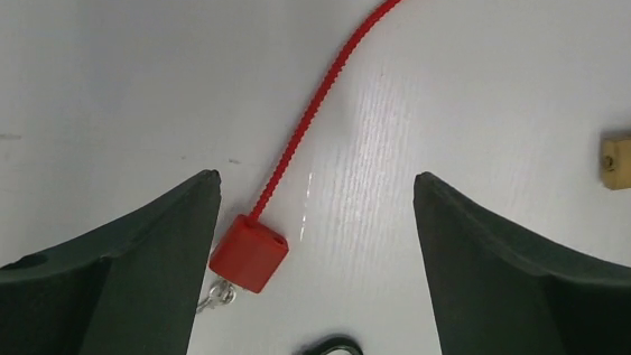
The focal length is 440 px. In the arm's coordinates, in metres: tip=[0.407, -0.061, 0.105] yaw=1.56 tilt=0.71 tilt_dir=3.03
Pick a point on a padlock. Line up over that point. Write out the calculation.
Padlock: pixel (630, 157)
Going straight down, the gripper lands at: (303, 130)
Offset right in the image ≈ 0.184 m
Offset up in the image ≈ -0.015 m
Image right, in the arm's axes = (cos(yaw), sin(yaw)) = (cos(1.56), sin(1.56)) = (0.011, 1.000)
Image up, in the arm's axes = (-sin(yaw), cos(yaw)) = (-1.000, 0.011)
Move = offset right × image right + offset up × image up = 0.184 × (0.011, 1.000) + (-0.015) × (-1.000, 0.011) = (0.017, 0.184) m
New position = tip + move = (0.407, -0.061) + (0.017, 0.184) = (0.424, 0.123) m
Distance to move = √(0.017² + 0.184²) = 0.185 m
Lined up already (within 0.02 m)? 0.185 ≥ 0.02, so no
